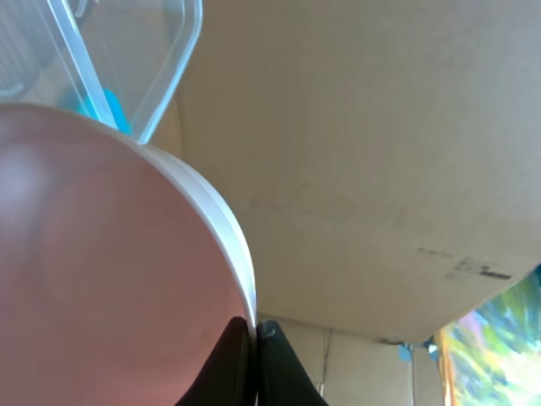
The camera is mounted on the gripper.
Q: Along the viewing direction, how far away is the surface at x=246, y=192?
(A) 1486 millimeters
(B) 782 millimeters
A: (B)
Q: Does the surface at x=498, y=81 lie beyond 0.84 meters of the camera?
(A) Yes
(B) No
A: (B)
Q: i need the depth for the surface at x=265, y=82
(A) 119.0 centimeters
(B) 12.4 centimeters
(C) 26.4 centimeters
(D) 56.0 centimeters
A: (D)
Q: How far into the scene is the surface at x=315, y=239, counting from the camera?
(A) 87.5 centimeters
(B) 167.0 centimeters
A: (A)
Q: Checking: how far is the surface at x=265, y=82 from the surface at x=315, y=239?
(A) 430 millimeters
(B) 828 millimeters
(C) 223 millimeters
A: (A)
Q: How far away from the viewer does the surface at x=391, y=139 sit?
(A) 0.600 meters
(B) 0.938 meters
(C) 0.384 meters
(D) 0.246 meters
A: (A)
